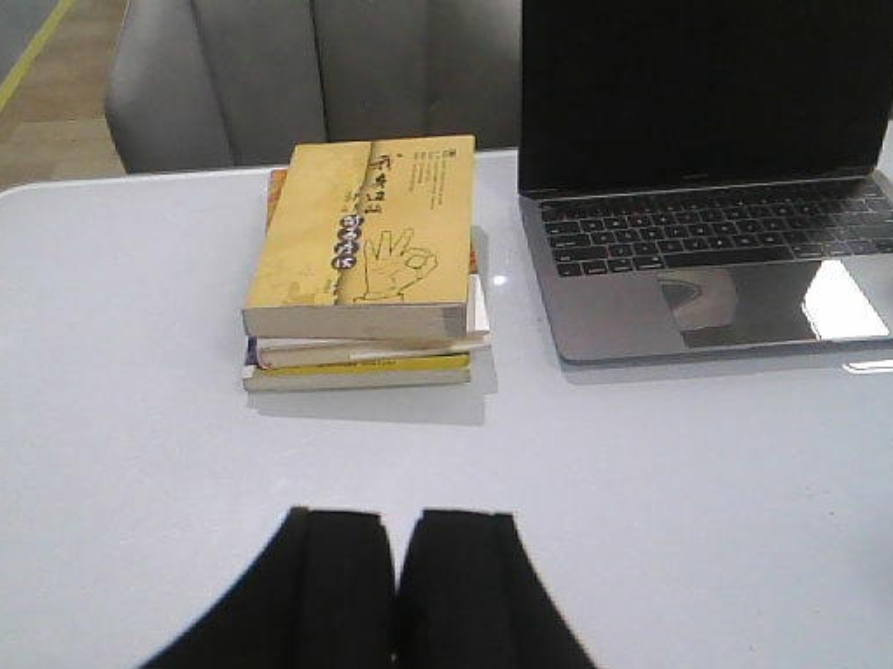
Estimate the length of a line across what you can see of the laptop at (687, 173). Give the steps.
Real span ≈ 29.7 cm
Opposite edges: (520, 184), (876, 162)
Span in the image = sqrt((876 - 520)^2 + (184 - 162)^2) = 357 px
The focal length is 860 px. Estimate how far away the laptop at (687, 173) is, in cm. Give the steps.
Depth = focal length * real span / span in the image = 860 * 29.7 / 357 = 71.5 cm
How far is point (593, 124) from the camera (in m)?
0.694
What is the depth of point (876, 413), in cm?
53.8
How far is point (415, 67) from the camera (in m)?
1.024
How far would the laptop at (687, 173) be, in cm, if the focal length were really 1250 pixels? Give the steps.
Depth = focal length * real span / span in the image = 1250 * 29.7 / 357 = 104.0 cm
